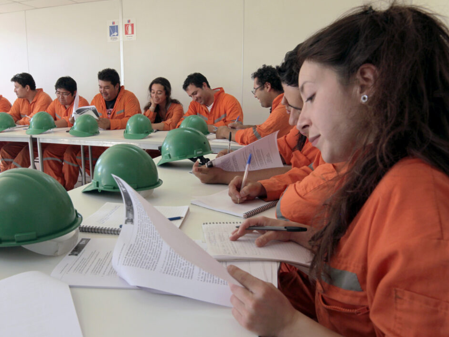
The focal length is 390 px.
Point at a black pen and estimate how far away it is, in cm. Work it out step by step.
Position in the image: (278, 228)
Opposite edges: (236, 226), (307, 229)
Size in the image = √((307 − 236)² + (229 − 226)²) = 71 px
True size ≈ 14.2 cm
Depth = focal length × true size / size in the image = 390 × 14.2 / 71 = 78.0 cm
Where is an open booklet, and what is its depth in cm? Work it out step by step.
Position in the image: (105, 276)
Opposite edges: (56, 266), (276, 269)
Size in the image = √((276 − 56)² + (269 − 266)²) = 220 px
True size ≈ 39.9 cm
Depth = focal length × true size / size in the image = 390 × 39.9 / 220 = 70.7 cm
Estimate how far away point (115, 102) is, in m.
3.574
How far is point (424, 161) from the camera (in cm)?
50.8
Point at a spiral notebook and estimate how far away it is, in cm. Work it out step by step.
Position in the image: (250, 247)
Opposite edges: (204, 236), (310, 259)
Size in the image = √((310 − 204)² + (259 − 236)²) = 108 px
True size ≈ 21.2 cm
Depth = focal length × true size / size in the image = 390 × 21.2 / 108 = 76.6 cm
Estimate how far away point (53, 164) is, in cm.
309.4
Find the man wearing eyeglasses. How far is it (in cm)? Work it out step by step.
Position in the image: (62, 121)
Opposite edges: (57, 179), (68, 77)
Size in the image = √((68 − 57)² + (179 − 77)²) = 103 px
True size ≈ 89.6 cm
Depth = focal length × true size / size in the image = 390 × 89.6 / 103 = 339.3 cm
